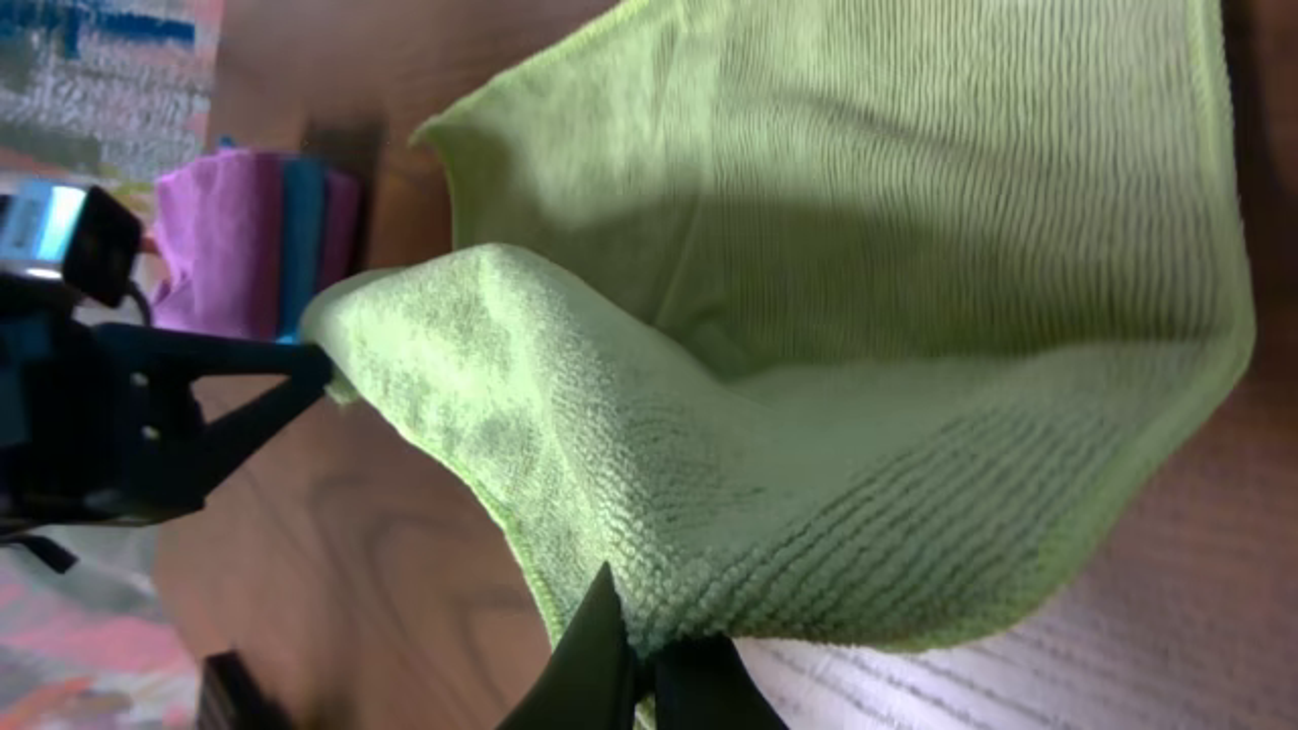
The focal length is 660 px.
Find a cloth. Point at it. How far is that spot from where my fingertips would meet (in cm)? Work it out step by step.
Where the fingertips would meet: pixel (641, 604), depth ≈ 9.5 cm
Cloth: pixel (840, 345), depth ≈ 18.2 cm
Ahead = object depth - fingertip depth = 18.2 - 9.5 = 8.7 cm
Right of the fingertips ≈ 5.5 cm
Down from the fingertips ≈ -3.9 cm
Straight-line distance = sqrt(ahead^2 + right^2 + down^2) = sqrt(8.7^2 + 5.5^2 + (-3.9)^2) = 11.0 cm
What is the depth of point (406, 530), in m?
0.359
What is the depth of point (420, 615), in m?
0.341
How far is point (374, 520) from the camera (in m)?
0.387
